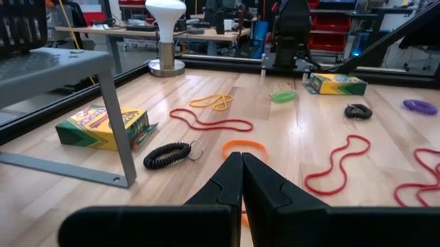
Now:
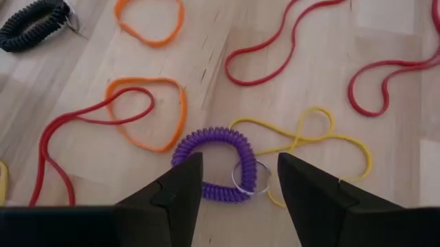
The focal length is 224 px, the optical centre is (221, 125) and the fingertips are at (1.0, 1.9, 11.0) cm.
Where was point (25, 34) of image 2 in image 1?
[163, 159]
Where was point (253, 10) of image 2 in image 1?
[309, 156]
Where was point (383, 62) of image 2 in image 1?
[408, 184]
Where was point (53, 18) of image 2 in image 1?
[182, 152]
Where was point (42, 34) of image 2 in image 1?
[174, 159]
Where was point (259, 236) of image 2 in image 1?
out of view
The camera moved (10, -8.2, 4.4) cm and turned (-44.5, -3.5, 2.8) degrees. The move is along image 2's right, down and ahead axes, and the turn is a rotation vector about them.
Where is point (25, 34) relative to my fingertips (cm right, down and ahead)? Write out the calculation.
Same point in image 1: (163, 159)
Lens distortion: small
Without the rotation = (163, 159) rotated by (44.5, 3.5, -2.8) degrees = (164, -32)
Parallax in x = 164 - 25 = 139 px
Pixels from centre = 164 - 221 = -57 px
Depth = (focal length * move right - pixels from centre * move ahead) / parallax = (224 * 10 - (-57) * 4.4) / 139 = (2240 - (-250.8)) / 139 = 2490.8 / 139 = 17.9 cm
Right of the camera ≈ -15.9 cm
Down from the camera ≈ -7.4 cm
From the fingertips = (right, down, depth) - fingertips = (-15.9, -7.4, 17.9) - (1.0, 1.9, 11.0) = (-16.9, -9.3, 6.9) cm
If I closed now, would that point be between the fingertips? no
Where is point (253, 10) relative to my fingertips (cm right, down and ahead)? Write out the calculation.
Same point in image 1: (309, 156)
Lens distortion: small
Without the rotation = (309, 156) rotated by (44.5, 3.5, -2.8) degrees = (347, -51)
Parallax in x = 347 - 253 = 94 px
Pixels from centre = 347 - 221 = 126 px
Depth = (focal length * move right - pixels from centre * move ahead) / parallax = (224 * 10 - 126 * 4.4) / 94 = (2240 - 554.4) / 94 = 1685.6 / 94 = 17.9 cm
Right of the camera ≈ 2.6 cm
Down from the camera ≈ -9.3 cm
From the fingertips = (right, down, depth) - fingertips = (2.6, -9.3, 17.9) - (1.0, 1.9, 11.0) = (1.6, -11.2, 6.9) cm
If I closed now, would that point be between the fingertips? no
